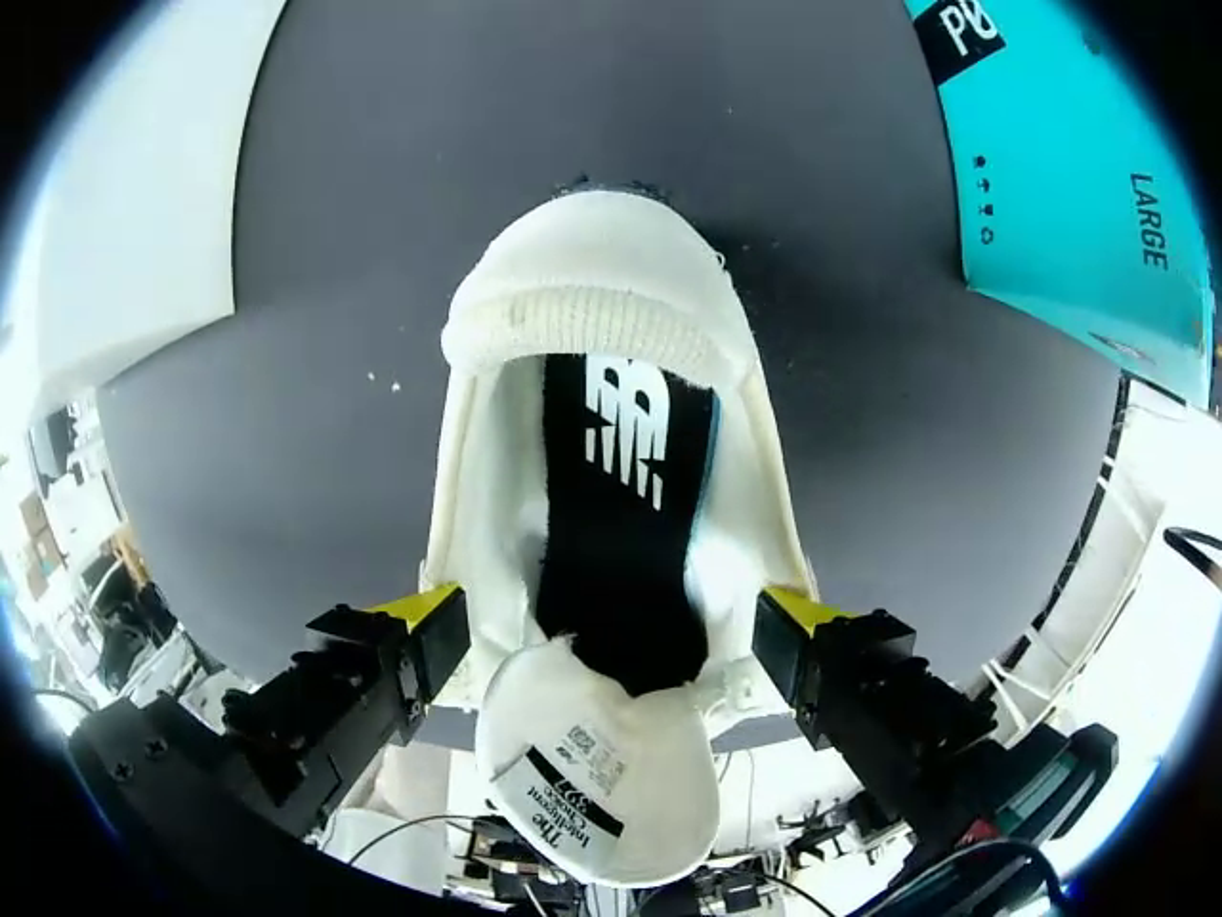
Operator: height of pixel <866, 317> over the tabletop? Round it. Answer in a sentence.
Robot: It's 0.00 metres up.
